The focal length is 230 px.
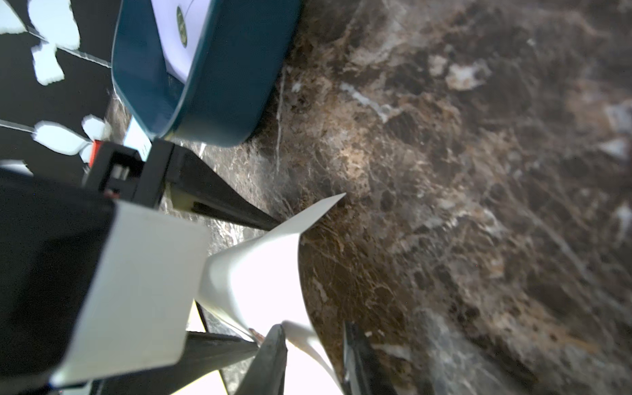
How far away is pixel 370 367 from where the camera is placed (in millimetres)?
67

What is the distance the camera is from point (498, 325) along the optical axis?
0.094m

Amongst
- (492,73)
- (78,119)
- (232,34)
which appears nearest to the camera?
(492,73)

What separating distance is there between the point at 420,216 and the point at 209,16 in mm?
149

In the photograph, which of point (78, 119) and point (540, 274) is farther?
point (78, 119)

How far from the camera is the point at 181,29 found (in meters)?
0.212

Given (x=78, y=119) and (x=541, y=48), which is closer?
(x=541, y=48)

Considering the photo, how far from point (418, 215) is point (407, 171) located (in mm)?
22

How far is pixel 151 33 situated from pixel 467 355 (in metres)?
0.408

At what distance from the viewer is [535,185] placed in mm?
92

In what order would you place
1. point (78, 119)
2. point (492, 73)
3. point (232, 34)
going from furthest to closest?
point (78, 119)
point (232, 34)
point (492, 73)

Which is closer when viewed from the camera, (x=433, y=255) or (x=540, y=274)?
(x=540, y=274)

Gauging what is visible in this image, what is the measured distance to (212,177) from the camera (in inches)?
5.19

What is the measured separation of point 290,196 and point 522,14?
0.476 feet

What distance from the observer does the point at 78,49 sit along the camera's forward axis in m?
0.508

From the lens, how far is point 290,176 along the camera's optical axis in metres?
0.170

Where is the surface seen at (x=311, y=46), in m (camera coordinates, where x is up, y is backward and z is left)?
(0.103, -0.169, 0.003)

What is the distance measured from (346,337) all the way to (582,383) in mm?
82

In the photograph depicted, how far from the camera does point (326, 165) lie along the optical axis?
0.498ft

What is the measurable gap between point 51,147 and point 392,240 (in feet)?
2.906

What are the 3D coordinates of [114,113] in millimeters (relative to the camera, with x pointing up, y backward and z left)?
(180, -516, 462)

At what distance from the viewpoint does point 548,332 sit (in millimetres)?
86

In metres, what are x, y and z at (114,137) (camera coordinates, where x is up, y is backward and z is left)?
(0.125, -0.499, 0.446)
